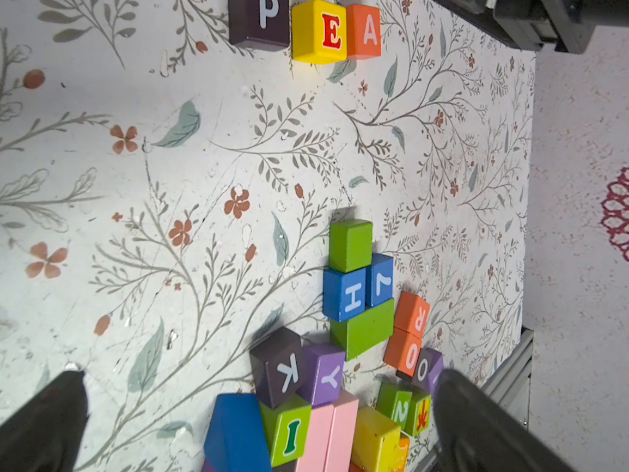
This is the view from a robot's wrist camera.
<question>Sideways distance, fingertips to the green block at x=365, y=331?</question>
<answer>6.5 cm right</answer>
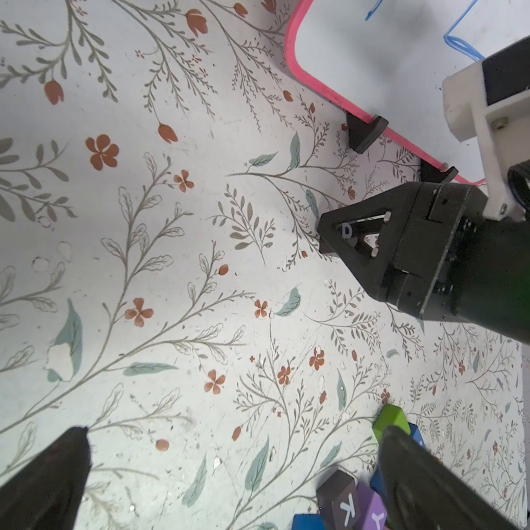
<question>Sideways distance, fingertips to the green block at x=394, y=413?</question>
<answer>13.5 cm right</answer>
